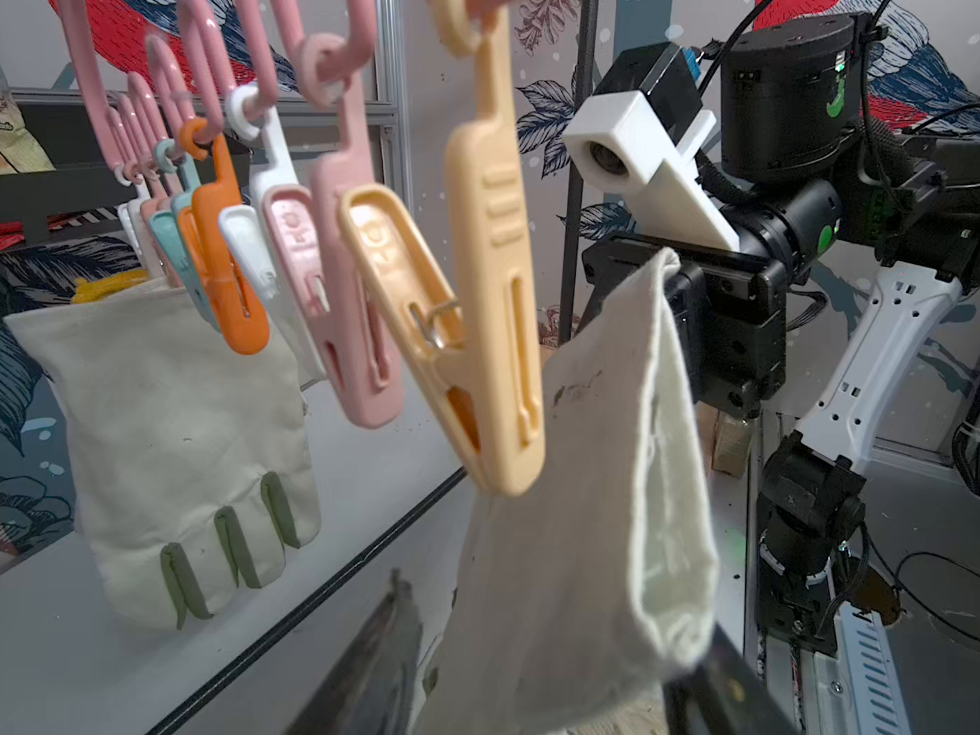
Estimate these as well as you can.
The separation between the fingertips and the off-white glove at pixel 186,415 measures 30 cm.
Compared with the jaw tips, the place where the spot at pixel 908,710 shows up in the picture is lower.
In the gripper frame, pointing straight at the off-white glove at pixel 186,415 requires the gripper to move down.
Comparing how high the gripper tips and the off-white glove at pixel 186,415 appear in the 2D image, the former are lower.
